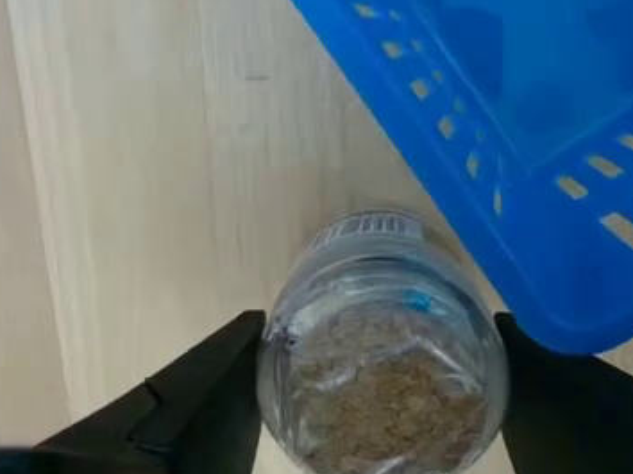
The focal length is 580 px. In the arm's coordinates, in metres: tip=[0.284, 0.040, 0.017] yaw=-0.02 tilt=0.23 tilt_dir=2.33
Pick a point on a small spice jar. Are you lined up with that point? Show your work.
Small spice jar: at (381, 358)
Going straight down, the gripper lands at: (375, 337)
Offset right in the picture: about 0.003 m
Offset up in the picture: about 0.008 m (as if seen from straight overhead; perspective puts the point's pixel below the landing spot)
Picture right, in the arm's axes = (cos(yaw), sin(yaw)) = (cos(-0.02), sin(-0.02)) = (1.000, -0.020)
Picture up, in the arm's axes = (-sin(yaw), cos(yaw)) = (0.020, 1.000)
Move = offset right * picture right + offset up * picture up = 0.003 * (1.000, -0.020) + 0.008 * (0.020, 1.000) = (0.003, 0.008) m
New position = tip + move = (0.284, 0.040) + (0.003, 0.008) = (0.287, 0.048) m
Length of the move = sqrt(0.003^2 + 0.008^2) = 0.009 m
Lined up (within 0.02 m)? 0.009 < 0.02, so yes
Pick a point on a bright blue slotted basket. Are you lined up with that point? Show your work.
Bright blue slotted basket: at (612, 61)
Going straight down, the gripper lands at: (375, 337)
Offset right in the picture: about 0.046 m
Offset up in the picture: about 0.053 m
Picture right, in the arm's axes = (cos(yaw), sin(yaw)) = (cos(-0.02), sin(-0.02)) = (1.000, -0.020)
Picture up, in the arm's axes = (-sin(yaw), cos(yaw)) = (0.020, 1.000)
Move = offset right * picture right + offset up * picture up = 0.046 * (1.000, -0.020) + 0.053 * (0.020, 1.000) = (0.047, 0.052) m
New position = tip + move = (0.284, 0.040) + (0.047, 0.052) = (0.331, 0.092) m
Length of the move = sqrt(0.047^2 + 0.052^2) = 0.070 m
Lined up (within 0.02 m)? 0.070 >= 0.02, so no
